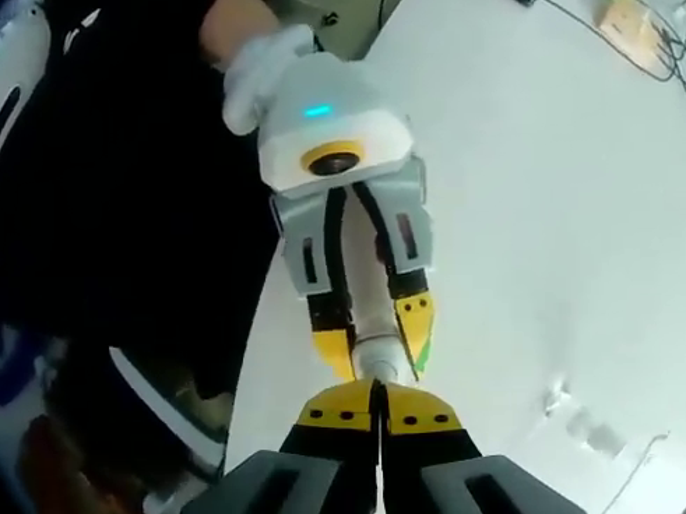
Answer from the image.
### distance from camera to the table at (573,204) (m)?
0.215 m

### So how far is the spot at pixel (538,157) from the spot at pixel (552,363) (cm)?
19.8 cm

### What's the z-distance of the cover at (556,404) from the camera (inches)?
8.3 in

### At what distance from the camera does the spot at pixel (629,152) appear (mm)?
205 mm

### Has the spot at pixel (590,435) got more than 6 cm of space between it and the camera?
Yes

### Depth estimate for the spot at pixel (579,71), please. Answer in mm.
212 mm

